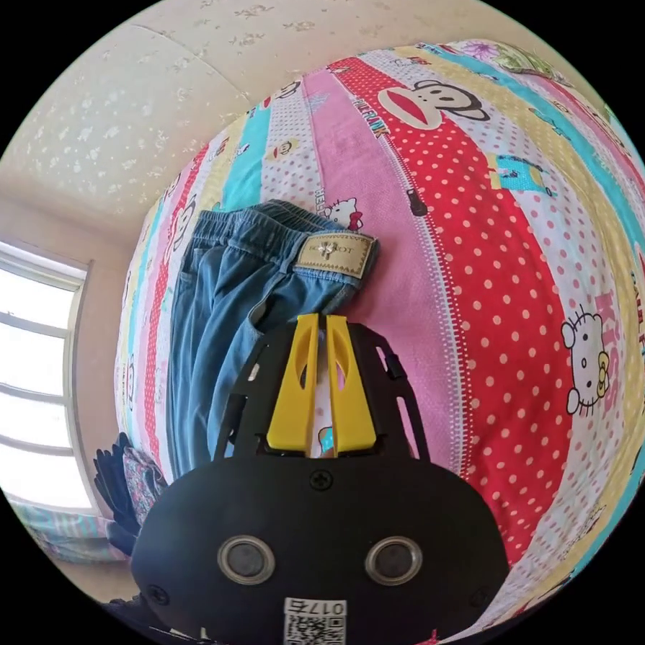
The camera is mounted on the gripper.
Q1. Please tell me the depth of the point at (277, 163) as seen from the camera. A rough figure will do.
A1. 30 cm

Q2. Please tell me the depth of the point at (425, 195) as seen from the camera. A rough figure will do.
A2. 18 cm

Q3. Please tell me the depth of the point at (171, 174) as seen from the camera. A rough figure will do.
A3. 66 cm

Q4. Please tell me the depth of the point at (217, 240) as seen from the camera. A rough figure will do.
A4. 26 cm

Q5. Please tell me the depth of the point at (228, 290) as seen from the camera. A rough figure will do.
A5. 21 cm

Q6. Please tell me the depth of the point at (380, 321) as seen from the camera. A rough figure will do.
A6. 18 cm

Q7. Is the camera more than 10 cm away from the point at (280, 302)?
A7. yes

